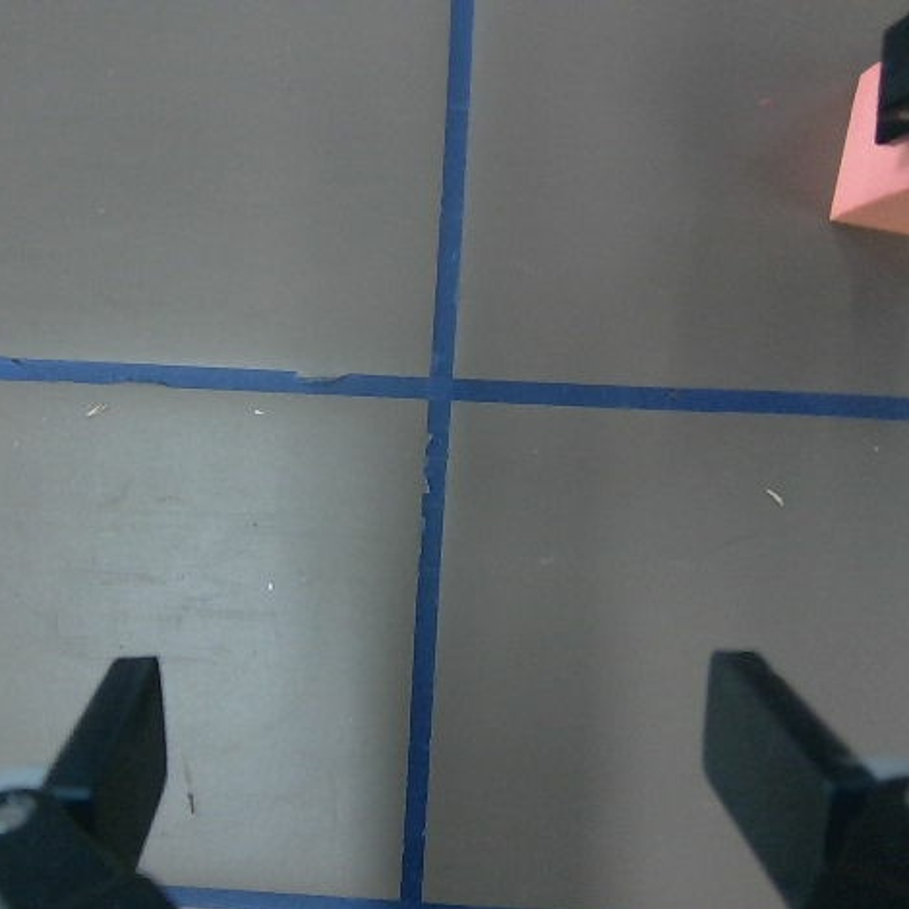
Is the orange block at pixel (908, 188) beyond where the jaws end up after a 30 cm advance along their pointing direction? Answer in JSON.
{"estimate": false}
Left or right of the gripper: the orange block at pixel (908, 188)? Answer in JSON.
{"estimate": "right"}
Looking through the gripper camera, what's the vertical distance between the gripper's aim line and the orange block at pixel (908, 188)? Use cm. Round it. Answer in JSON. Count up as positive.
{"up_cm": 10}
